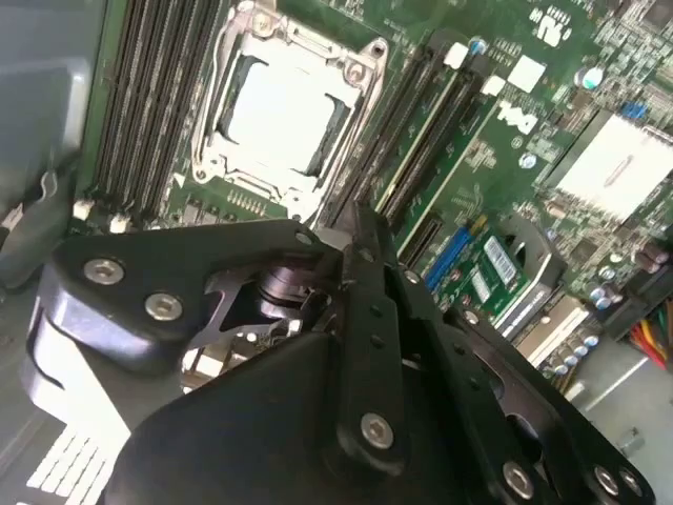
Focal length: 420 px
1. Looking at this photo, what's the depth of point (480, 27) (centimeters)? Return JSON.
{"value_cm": 18.4}
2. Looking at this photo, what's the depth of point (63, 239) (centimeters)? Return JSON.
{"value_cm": 24.6}
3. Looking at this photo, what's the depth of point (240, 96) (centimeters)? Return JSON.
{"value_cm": 19.7}
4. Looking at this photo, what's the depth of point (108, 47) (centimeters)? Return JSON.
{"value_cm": 19.3}
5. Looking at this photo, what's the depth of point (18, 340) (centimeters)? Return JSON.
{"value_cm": 20.0}
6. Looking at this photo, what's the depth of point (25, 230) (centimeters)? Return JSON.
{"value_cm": 20.6}
